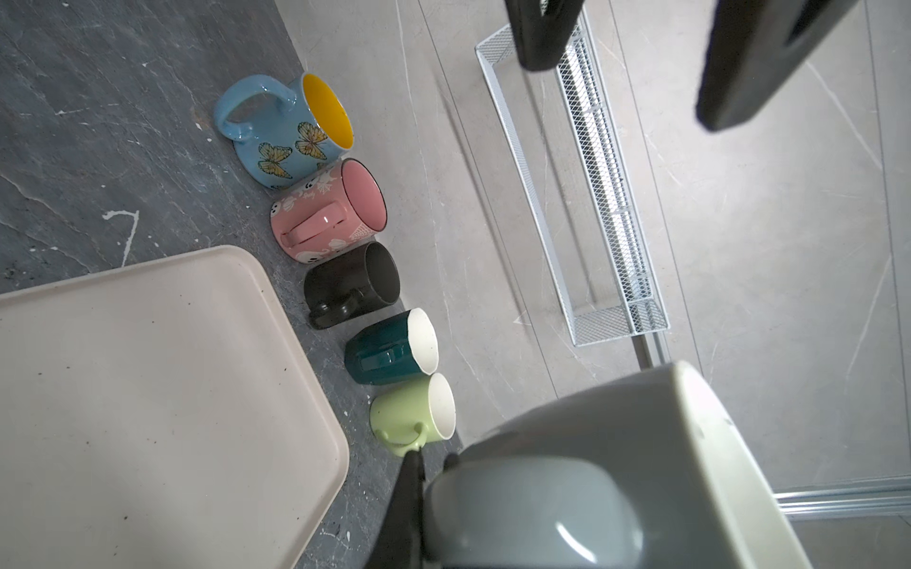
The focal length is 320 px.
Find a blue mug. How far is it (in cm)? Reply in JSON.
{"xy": [295, 135], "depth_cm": 34.4}
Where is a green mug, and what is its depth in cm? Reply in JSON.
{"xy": [413, 413], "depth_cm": 41.3}
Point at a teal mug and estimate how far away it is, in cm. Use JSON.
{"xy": [394, 350], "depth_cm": 38.8}
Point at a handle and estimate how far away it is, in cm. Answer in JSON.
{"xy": [330, 216], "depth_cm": 32.5}
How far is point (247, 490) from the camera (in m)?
0.277
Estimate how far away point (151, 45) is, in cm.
32.0
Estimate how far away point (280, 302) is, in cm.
37.0
